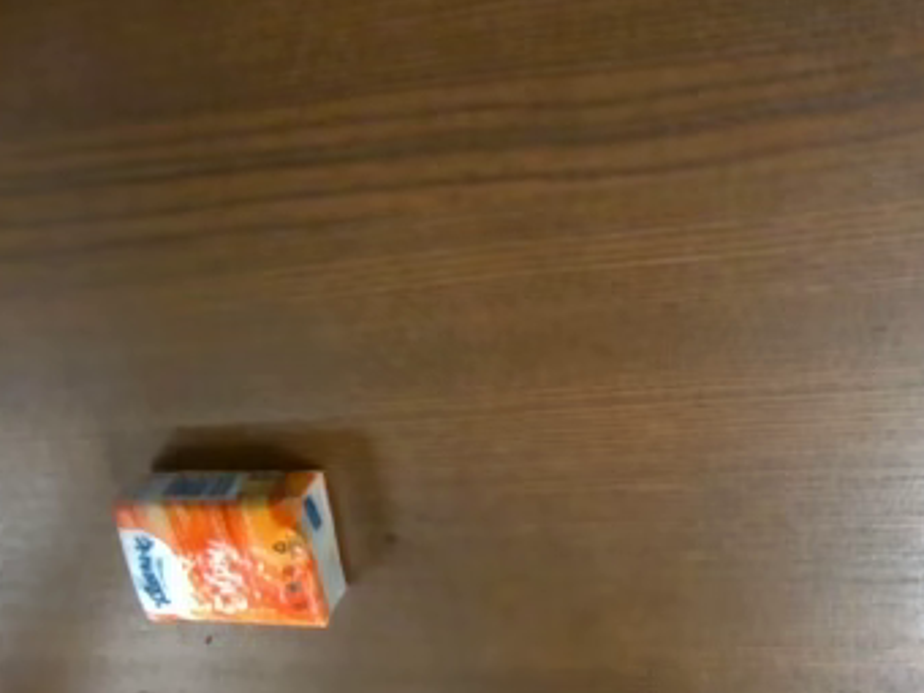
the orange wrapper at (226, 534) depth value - 307 mm
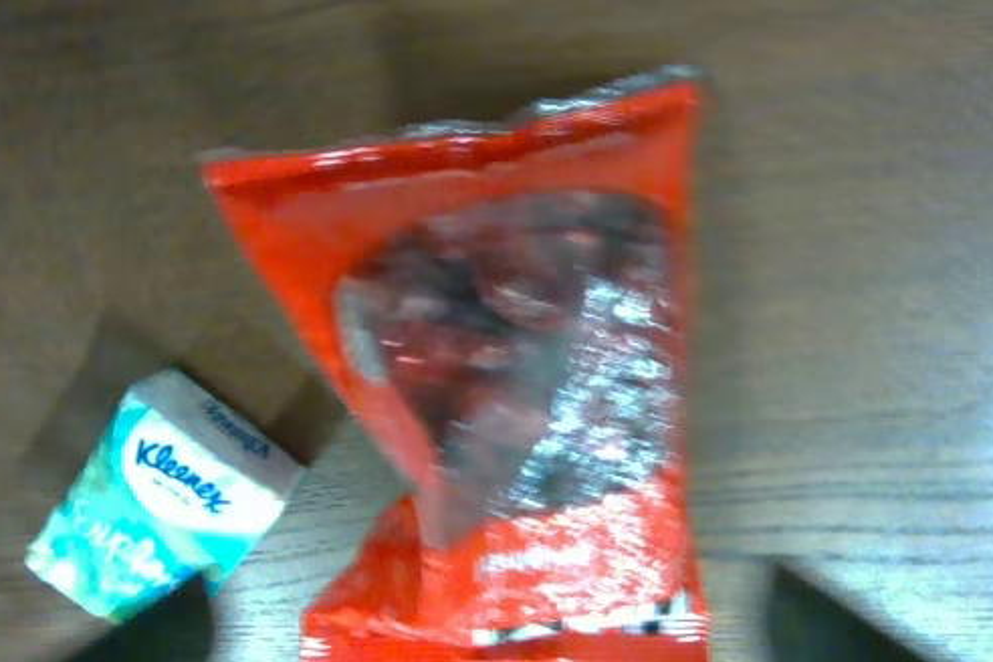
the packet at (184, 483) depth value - 180 mm
